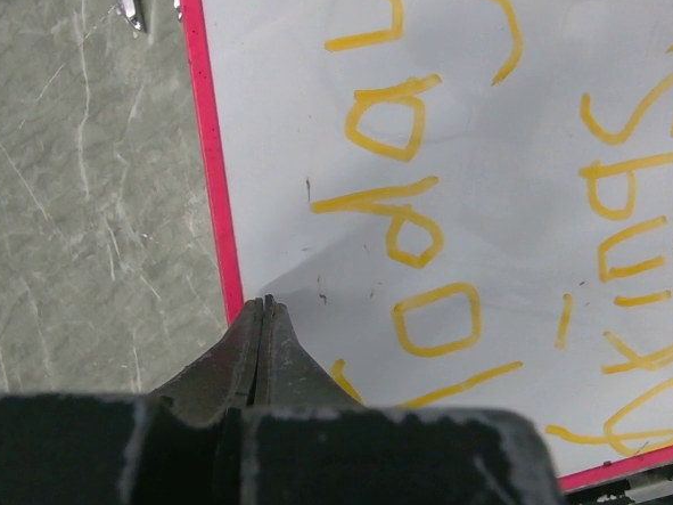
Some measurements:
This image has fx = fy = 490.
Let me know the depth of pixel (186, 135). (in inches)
Estimated at 11.4 in.
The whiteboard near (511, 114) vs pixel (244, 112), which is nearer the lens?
The closer one is pixel (244, 112).
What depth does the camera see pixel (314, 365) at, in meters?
Around 0.093 m.
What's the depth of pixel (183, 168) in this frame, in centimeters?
That's 29.3 cm.
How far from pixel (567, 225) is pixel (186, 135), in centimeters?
Estimated: 21.1 cm.
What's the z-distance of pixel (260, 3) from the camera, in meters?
Around 0.142 m.
